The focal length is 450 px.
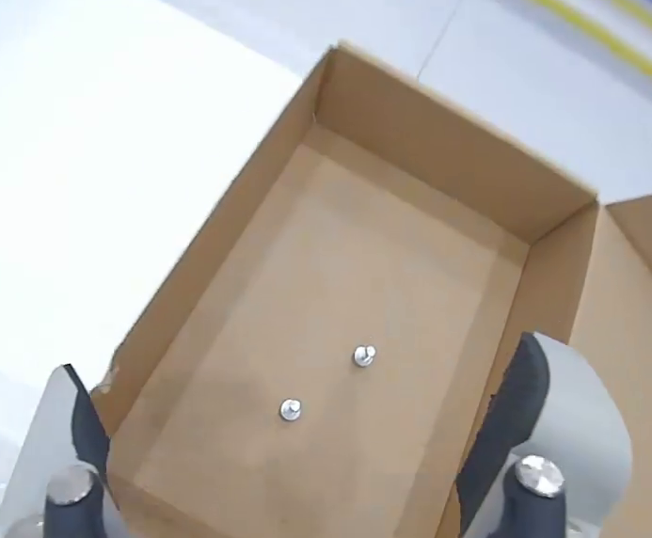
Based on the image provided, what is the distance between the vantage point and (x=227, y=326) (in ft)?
0.934

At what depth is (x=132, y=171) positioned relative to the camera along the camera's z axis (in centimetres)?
31.5

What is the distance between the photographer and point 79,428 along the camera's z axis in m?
0.091

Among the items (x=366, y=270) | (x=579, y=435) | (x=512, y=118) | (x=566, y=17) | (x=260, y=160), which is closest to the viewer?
(x=579, y=435)

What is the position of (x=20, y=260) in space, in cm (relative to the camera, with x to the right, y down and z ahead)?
(-18.9, -0.4, 27.1)

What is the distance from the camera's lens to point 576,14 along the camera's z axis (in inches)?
61.22

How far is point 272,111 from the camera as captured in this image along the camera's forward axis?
0.364 meters

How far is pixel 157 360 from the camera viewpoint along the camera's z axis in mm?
258

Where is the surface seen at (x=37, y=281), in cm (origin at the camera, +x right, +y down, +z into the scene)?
(-17.6, 0.9, 26.7)

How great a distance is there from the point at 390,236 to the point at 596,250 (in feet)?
0.443

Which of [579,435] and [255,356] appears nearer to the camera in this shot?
[579,435]

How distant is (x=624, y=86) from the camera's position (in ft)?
5.010

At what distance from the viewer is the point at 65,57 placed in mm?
343

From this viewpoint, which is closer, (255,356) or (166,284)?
(166,284)

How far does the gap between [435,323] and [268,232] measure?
133mm

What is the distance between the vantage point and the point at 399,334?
312 mm

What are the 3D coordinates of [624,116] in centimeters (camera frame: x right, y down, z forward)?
(92.0, -46.7, 146.1)

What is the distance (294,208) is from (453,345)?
0.492ft

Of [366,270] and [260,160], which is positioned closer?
[260,160]

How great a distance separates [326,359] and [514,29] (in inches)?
61.22

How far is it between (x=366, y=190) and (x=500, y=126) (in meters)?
1.089

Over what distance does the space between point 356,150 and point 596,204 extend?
174mm

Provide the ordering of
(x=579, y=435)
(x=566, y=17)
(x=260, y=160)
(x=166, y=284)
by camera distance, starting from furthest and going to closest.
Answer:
(x=566, y=17) → (x=260, y=160) → (x=166, y=284) → (x=579, y=435)
